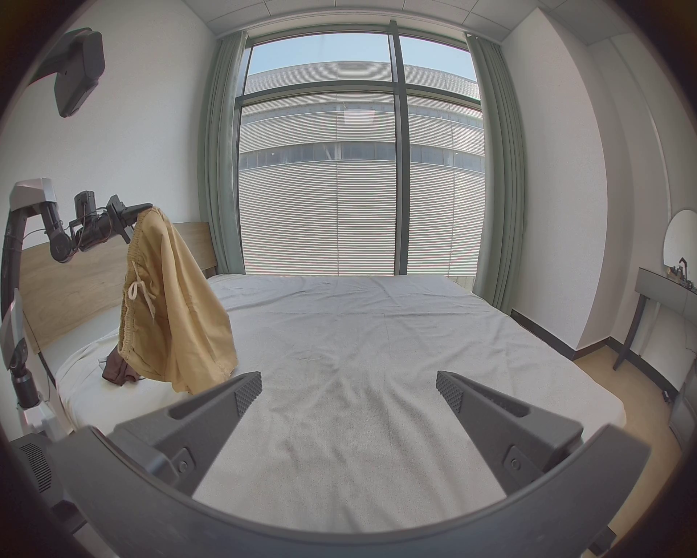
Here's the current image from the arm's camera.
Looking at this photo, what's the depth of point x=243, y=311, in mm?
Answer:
About 830 millimeters from the camera.
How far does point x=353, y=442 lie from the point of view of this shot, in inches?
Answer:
Roughly 11.3 inches.
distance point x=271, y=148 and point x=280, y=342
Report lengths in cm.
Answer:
My estimate is 160.6 centimeters.
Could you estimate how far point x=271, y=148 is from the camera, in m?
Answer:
Maybe 1.367 meters.
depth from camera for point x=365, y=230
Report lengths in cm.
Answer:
153.7 centimeters, roughly.
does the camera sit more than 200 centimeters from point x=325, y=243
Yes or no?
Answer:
No.
